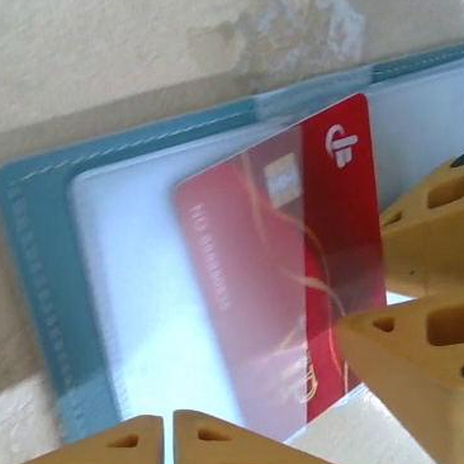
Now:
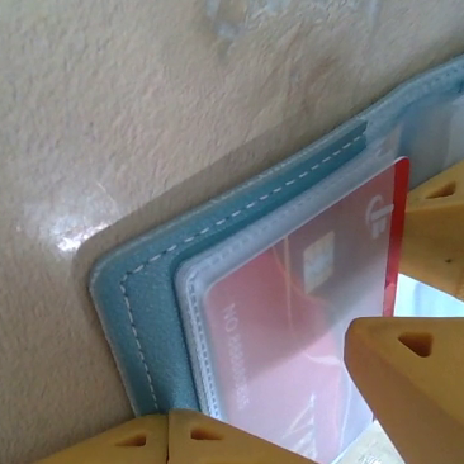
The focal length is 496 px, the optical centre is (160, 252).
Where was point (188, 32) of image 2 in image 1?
[230, 86]
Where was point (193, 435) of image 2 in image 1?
on the gripper
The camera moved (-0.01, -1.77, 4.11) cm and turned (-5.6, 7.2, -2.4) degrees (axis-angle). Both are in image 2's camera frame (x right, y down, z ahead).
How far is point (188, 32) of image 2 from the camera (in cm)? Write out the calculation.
In image 1: (230, 86)
Lens distortion: small
Corrected for the turn = (230, 86) rotated by (5.6, -7.2, 2.4) degrees = (177, 34)
Disparity in x = 177 - 188 = -11 px
Pixels from centre = 177 - 160 = 17 px
Depth = (focal length × move right - pixels from centre × move ahead) / disparity = (496 × (-0.01) - 17 × 4.11) / (-11) = (-4.96 - 69.87) / (-11) = -74.83 / (-11) = 6.8 cm
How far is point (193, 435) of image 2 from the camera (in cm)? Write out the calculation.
In image 1: it moves with the camera, so can't triangulate
Depth by eye ≈ 8.2 cm
